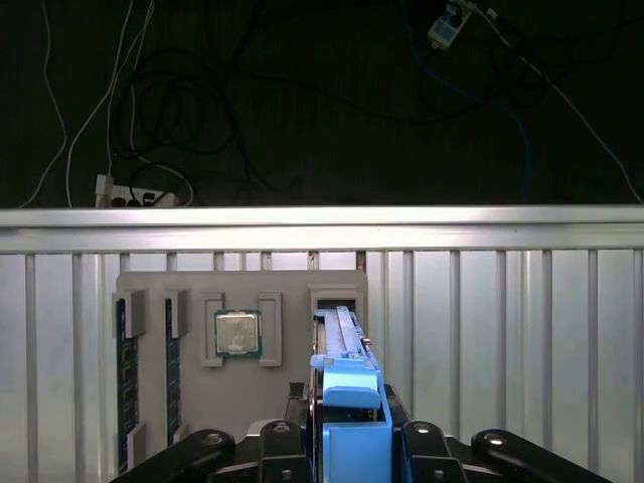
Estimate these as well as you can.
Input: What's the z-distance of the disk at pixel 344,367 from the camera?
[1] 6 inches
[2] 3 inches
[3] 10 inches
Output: 1
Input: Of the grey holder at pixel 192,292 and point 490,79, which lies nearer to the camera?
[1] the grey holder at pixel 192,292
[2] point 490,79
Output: 1
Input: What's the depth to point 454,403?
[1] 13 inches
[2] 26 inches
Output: 1
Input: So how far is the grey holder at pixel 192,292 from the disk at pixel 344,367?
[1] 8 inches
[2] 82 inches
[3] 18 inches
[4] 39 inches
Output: 1
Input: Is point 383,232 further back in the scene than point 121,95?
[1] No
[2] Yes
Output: 1
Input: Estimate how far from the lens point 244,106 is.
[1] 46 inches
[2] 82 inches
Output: 1
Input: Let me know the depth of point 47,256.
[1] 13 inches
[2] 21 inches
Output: 1
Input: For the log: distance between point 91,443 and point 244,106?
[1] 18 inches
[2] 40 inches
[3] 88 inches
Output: 2
